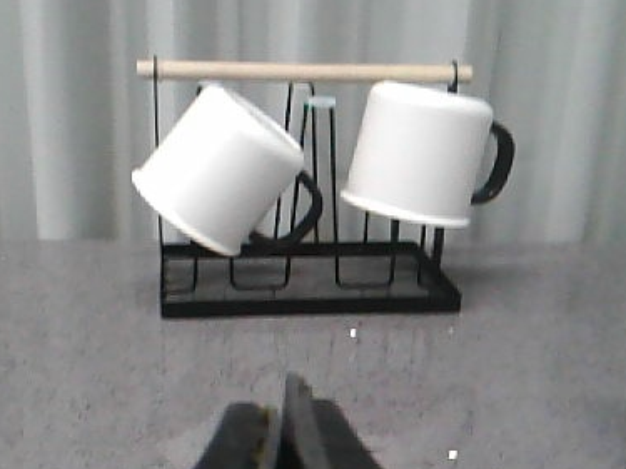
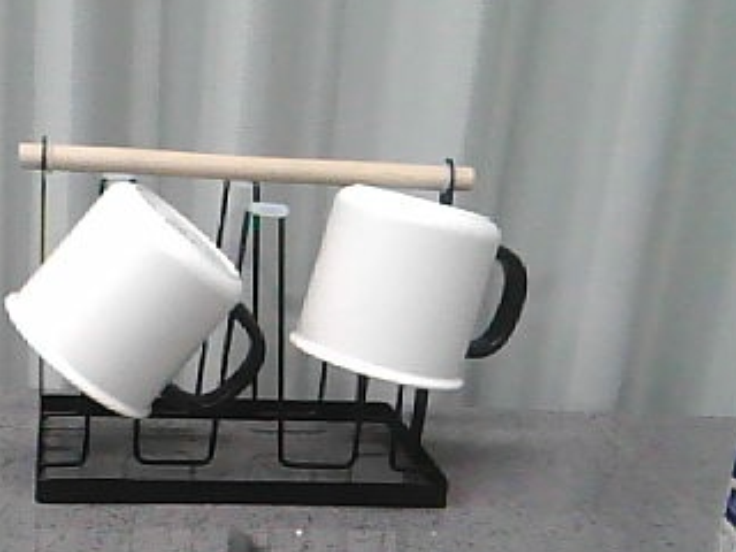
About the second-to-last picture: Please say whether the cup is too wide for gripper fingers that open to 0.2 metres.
no

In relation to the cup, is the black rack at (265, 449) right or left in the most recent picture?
left

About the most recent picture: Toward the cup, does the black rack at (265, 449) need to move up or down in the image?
up

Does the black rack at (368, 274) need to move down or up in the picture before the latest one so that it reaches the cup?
up

